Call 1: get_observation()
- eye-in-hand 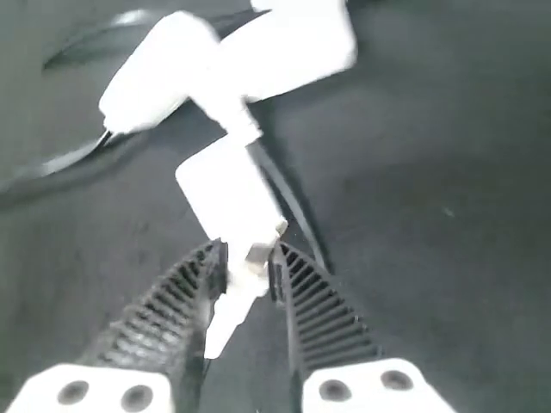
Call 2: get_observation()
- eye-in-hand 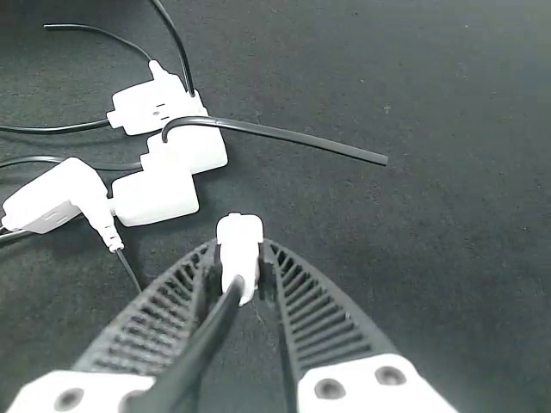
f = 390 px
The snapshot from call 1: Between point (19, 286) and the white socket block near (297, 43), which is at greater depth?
Point (19, 286) is further.
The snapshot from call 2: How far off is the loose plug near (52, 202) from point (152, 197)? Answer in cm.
Best guess: 5.3 cm.
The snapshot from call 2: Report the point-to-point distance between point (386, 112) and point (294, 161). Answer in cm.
Estimated: 8.4 cm.
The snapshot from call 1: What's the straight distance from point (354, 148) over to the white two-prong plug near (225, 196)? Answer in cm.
Around 6.0 cm, point to point.
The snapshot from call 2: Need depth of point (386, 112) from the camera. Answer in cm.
29.3 cm from the camera.
